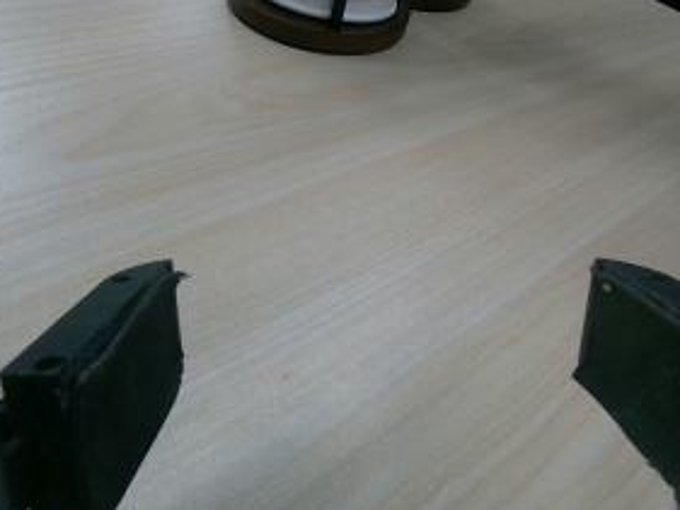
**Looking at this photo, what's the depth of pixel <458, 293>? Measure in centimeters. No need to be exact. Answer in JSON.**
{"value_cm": 18}

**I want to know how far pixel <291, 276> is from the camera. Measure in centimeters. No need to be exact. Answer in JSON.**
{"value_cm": 17}

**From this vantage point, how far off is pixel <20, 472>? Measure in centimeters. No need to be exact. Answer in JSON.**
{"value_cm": 6}

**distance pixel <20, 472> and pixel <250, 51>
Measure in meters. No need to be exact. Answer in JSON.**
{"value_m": 0.23}

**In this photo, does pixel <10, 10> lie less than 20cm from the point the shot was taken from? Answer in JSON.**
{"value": false}

